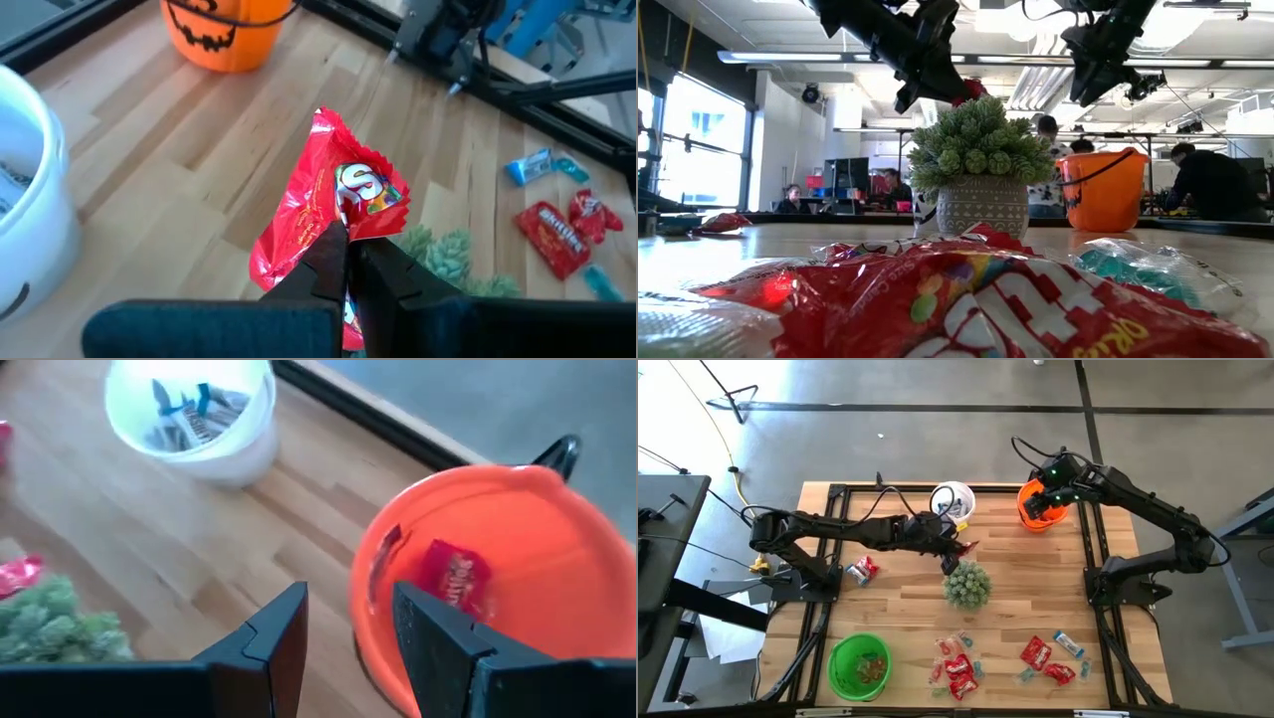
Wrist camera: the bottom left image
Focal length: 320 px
[request] Lateral offset direction of the orange bucket at (496, 488) relative to the TCP: left or right? Reply in plain English.
[reply] For the orange bucket at (496, 488), it's right.
[request] How far ahead of the fingertips, along the gripper's axis, is the orange bucket at (496, 488)? Reply in plain English.
[reply] 11.7 cm along the approach axis.
